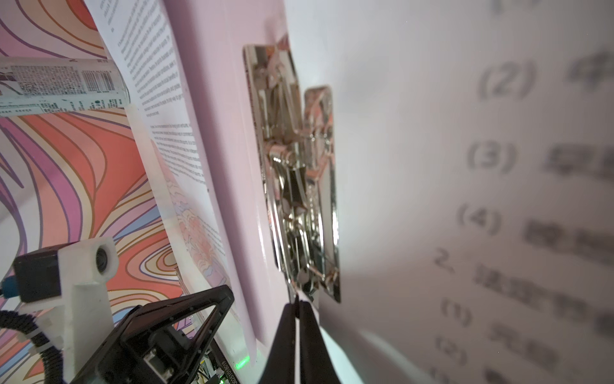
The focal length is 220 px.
Guess how far the white printed paper sheet at 465,133 is from the lens. Tell me briefly. 0.038 m from the camera.
Given the surface at 88,206 and the surface at 45,80, return the one farther from the camera. Answer in a sentence. The surface at 88,206 is the more distant one.
What depth would a depth sensor at the camera report for the surface at 139,349? Tell me briefly. Approximately 0.165 m.
What's the camera depth reading for the surface at 107,244? Tell me briefly. Approximately 0.189 m.
distance from the white printed paper sheet at 465,133 to the surface at 45,80? Tell me briefly. About 0.392 m.
Along the viewing direction, how far away is the surface at 42,242? Answer in a sentence. It's about 0.398 m away.
